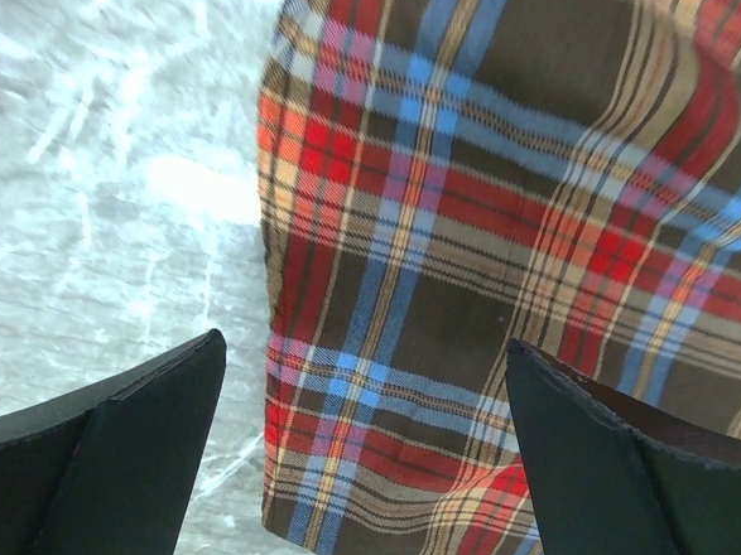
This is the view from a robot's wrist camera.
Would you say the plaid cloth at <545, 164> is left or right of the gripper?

Hmm, right.

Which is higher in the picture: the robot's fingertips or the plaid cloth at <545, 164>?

In the picture, the plaid cloth at <545, 164> appears higher than the robot's fingertips.

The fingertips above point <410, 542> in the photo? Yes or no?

Yes.

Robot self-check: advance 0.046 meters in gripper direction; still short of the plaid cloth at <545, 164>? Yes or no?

Yes.

